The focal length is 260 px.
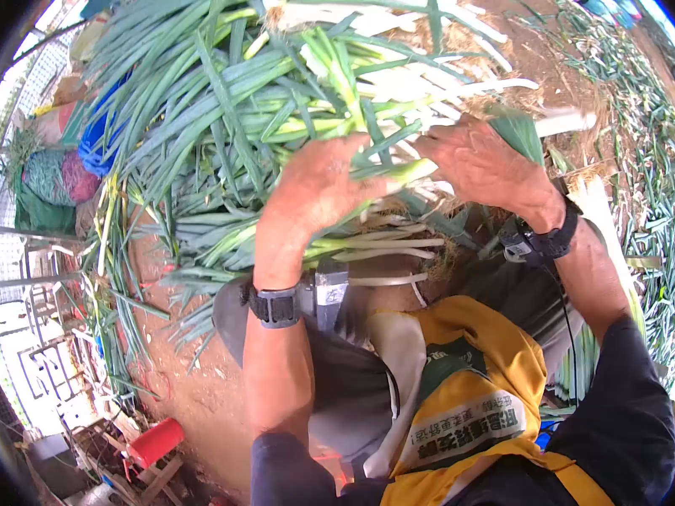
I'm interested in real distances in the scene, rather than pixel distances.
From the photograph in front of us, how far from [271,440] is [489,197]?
32.9 cm

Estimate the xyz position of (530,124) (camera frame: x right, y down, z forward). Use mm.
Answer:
(226, -154, 215)

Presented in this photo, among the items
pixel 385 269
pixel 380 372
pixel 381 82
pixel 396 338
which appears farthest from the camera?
pixel 385 269

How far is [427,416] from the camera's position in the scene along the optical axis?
0.281 metres

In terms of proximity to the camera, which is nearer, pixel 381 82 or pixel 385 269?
pixel 381 82

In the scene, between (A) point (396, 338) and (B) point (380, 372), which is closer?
(B) point (380, 372)

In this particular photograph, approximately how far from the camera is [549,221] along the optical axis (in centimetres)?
18.8

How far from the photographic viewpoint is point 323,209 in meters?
0.204

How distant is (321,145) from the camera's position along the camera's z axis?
0.763 ft

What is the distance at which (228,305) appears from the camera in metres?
0.270

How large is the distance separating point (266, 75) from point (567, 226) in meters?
0.538

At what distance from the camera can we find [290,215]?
0.196m

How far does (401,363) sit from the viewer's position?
36.0 cm

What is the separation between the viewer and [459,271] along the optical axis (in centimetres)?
65.0

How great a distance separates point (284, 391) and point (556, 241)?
0.313 m

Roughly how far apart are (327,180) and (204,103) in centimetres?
42.3

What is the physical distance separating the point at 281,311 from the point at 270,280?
2.8cm

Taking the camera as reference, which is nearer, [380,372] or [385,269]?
[380,372]

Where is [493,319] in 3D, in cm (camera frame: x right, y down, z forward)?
(25.9, 11.0, 36.6)

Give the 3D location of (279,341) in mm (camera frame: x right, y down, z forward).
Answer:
(-53, 81, 224)

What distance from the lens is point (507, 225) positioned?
0.255 m

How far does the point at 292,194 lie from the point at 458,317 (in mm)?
387

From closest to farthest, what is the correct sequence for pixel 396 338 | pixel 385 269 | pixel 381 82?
pixel 396 338
pixel 381 82
pixel 385 269
